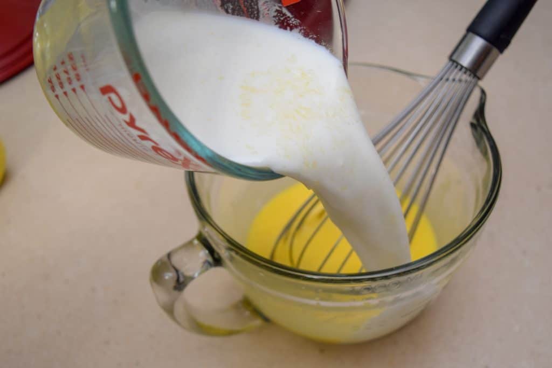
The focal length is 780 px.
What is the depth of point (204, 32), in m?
0.428
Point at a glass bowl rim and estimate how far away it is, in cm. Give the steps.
Location: (383, 272)
Edges: (233, 250), (498, 188)
Size in the image = √((498 − 233)² + (250 − 188)²) = 272 px
Real size ≈ 15.7 cm
Depth = focal length × real size / size in the image = 780 × 15.7 / 272 = 45.0 cm
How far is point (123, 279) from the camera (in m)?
0.587
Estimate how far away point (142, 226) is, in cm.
62.6
